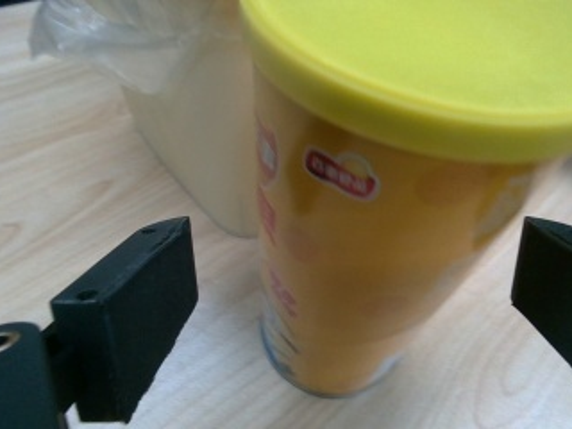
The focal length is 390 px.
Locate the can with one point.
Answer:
[367, 222]

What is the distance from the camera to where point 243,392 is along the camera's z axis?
0.17 m

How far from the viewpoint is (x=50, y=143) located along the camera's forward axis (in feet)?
0.82

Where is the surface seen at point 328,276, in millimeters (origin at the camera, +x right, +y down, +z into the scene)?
(11, 16, 99)

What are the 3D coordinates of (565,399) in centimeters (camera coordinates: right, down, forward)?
(12.9, 8.6, 16.8)

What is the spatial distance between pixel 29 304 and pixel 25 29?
0.25m

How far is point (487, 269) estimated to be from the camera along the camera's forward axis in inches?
8.23

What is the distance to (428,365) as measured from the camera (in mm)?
176

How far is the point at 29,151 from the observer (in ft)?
0.81

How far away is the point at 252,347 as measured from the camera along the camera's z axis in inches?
7.05

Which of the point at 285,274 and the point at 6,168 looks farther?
the point at 6,168

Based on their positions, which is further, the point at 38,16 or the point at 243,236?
the point at 243,236

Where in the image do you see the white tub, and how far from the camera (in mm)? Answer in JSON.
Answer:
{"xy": [186, 134], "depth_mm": 174}

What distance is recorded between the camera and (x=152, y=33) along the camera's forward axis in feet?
0.43

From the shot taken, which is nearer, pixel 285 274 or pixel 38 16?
pixel 285 274

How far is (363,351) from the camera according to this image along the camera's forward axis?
0.13 meters

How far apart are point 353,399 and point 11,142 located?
0.25m

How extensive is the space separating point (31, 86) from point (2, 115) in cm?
3.3

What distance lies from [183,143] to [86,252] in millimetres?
77
